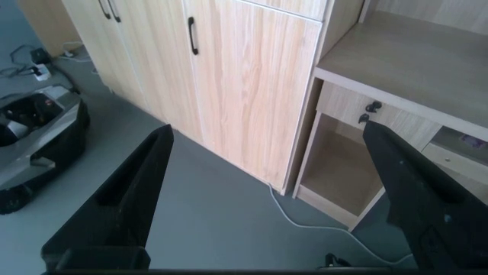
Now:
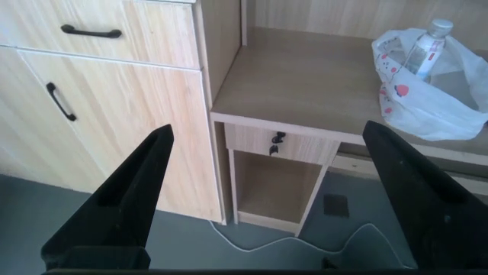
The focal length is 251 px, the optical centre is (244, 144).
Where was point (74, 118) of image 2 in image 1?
[196, 52]
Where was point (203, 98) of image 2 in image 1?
[314, 52]
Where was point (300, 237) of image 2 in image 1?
[352, 232]
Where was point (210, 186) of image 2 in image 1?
[285, 146]
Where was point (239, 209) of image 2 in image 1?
[301, 183]
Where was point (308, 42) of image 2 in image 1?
[430, 32]
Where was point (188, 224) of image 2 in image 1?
[250, 183]
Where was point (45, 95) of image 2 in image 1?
[183, 28]
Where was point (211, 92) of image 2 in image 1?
[322, 49]
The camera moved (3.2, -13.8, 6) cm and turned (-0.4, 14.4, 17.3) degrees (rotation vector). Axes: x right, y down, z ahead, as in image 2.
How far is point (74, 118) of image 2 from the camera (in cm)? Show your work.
Match in image 1: (196, 52)
Lens distortion: small
Without the rotation = (196, 52) rotated by (0.4, -14.4, -17.3) degrees = (97, 71)
Disparity in y = 71 − 118 = -47 px
Pixels from centre = 71 − 144 = -73 px
Depth = (focal length × move down − pixels from centre × move ahead) / disparity = (251 × (-13.8) − (-73) × 6) / (-47) = (-3463.8 − (-438)) / (-47) = -3025.8 / (-47) = 64.4 cm
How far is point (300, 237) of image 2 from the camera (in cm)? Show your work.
Match in image 1: (352, 232)
Lens distortion: small
Without the rotation = (352, 232) rotated by (0.4, -14.4, -17.3) degrees = (303, 199)
Disparity in y = 199 − 237 = -38 px
Pixels from centre = 199 − 144 = 55 px
Depth = (focal length × move down − pixels from centre × move ahead) / disparity = (251 × (-13.8) − 55 × 6) / (-38) = (-3463.8 − 330) / (-38) = -3793.8 / (-38) = 99.8 cm
